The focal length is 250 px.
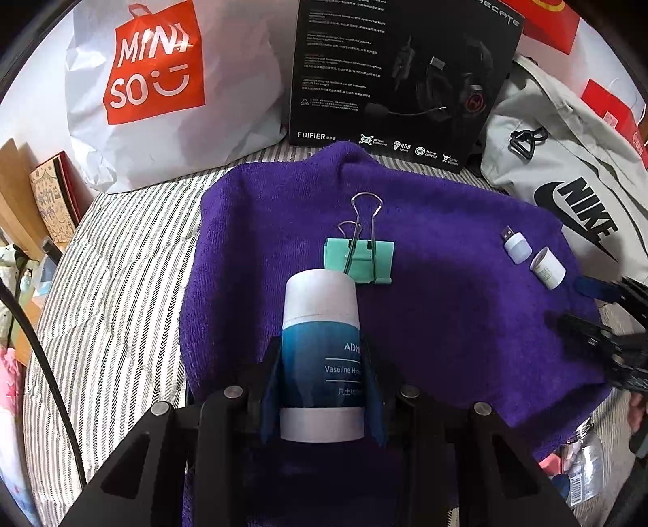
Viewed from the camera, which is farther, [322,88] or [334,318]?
[322,88]

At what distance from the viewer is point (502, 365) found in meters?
0.130

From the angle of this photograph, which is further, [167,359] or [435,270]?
[435,270]

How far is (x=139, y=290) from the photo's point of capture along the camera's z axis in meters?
0.140

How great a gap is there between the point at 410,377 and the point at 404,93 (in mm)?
240

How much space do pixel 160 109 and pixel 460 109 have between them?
270 mm

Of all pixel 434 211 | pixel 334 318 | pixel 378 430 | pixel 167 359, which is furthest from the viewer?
pixel 434 211

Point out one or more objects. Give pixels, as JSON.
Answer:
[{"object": "thin black cable", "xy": [45, 365]}]

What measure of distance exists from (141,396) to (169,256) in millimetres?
99

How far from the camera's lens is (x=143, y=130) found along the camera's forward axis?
0.416 ft

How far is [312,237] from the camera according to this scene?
0.165 metres

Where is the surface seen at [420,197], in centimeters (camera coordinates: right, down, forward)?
(7.8, -6.6, 17.7)

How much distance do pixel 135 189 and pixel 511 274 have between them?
36.3cm

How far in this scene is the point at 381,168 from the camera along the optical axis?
168mm

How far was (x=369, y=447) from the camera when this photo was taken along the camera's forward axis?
0.103m

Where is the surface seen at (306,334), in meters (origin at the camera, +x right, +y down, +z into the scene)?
(-0.005, 0.021, 0.096)

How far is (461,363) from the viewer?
130 mm

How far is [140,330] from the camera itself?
0.127 m
